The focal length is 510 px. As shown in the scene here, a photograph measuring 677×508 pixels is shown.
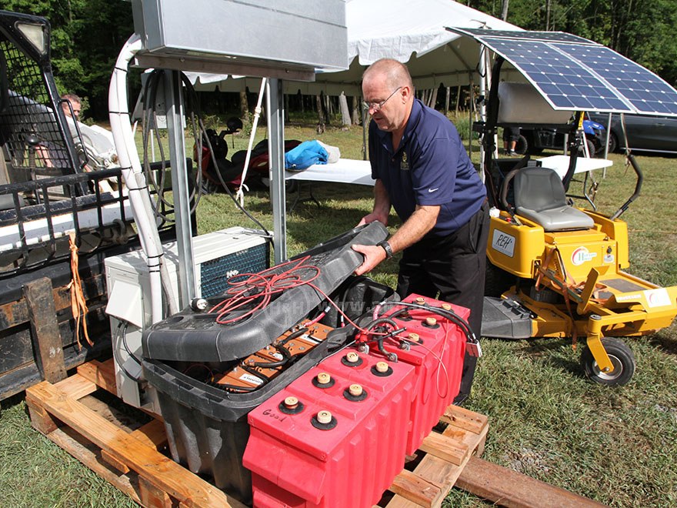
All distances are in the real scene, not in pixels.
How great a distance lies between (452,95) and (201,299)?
100 ft

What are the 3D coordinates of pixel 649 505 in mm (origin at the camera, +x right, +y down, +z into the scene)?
(1465, 1182, 2364)

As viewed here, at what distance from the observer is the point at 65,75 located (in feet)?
84.5

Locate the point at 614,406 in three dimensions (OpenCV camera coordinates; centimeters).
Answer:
(169, 93, 309)

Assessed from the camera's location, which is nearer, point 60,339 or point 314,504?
point 314,504

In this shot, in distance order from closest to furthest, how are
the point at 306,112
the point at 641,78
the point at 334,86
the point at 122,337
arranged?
the point at 122,337, the point at 641,78, the point at 334,86, the point at 306,112

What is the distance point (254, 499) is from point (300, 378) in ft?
1.37

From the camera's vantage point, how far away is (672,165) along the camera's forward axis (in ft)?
41.1

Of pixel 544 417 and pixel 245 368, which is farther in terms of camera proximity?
pixel 544 417

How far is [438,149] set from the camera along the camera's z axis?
246cm

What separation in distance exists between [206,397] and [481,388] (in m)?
2.08

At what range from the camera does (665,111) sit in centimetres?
349

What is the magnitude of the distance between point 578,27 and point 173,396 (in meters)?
34.3

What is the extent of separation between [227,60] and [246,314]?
3.38 feet

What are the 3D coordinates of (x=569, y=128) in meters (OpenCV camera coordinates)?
(2.10, -1.13, 4.57)

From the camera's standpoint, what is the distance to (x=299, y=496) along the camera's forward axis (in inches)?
59.3

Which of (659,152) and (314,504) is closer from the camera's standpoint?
(314,504)

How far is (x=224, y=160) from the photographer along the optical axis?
9394 mm

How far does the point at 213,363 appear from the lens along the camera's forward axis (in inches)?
83.1

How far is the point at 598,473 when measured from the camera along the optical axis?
2.57 m

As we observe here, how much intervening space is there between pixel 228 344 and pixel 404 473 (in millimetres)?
1030

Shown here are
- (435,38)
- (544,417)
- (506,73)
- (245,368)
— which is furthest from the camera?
(506,73)

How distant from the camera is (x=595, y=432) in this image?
9.41ft
